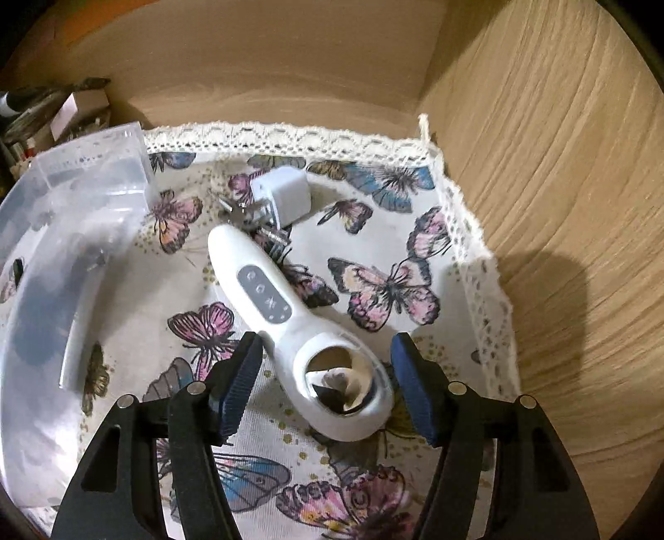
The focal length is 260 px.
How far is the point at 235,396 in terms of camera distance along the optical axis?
0.079 m

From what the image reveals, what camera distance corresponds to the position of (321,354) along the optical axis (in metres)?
0.103

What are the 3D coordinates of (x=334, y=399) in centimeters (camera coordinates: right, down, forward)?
(0.4, 5.0, 9.5)

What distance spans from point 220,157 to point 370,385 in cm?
23.1

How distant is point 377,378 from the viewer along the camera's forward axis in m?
0.101

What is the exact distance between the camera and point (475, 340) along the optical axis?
5.59 inches

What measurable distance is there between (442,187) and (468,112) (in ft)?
0.239

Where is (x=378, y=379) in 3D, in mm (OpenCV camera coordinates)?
(22, 44, 101)

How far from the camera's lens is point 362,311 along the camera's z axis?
15.3 cm

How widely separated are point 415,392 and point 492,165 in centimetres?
15.2

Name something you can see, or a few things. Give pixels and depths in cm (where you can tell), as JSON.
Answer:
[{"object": "white plug adapter", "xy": [284, 195], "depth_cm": 16.3}, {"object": "bin", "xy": [83, 166]}]

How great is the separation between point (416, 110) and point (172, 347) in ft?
1.116

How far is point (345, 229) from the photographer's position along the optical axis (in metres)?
0.186

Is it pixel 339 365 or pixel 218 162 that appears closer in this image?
pixel 339 365

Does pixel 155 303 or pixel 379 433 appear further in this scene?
pixel 155 303

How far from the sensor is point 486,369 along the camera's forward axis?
127 millimetres

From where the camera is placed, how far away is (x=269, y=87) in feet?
0.794

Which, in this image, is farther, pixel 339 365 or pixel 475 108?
pixel 475 108
